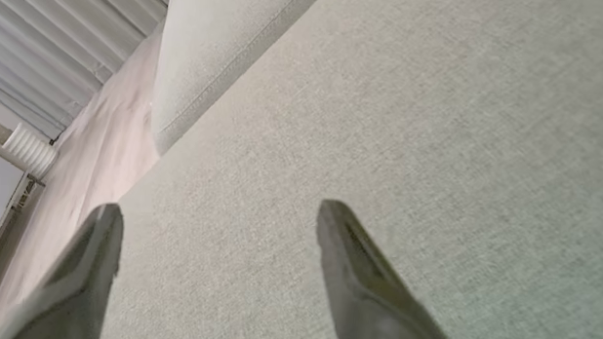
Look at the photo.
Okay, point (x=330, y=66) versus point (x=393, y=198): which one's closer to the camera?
Point (x=393, y=198)

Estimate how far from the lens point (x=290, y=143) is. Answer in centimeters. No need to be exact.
30 cm

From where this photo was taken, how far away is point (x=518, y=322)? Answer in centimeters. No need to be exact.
16 cm

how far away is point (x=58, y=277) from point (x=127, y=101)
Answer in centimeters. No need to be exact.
289 cm

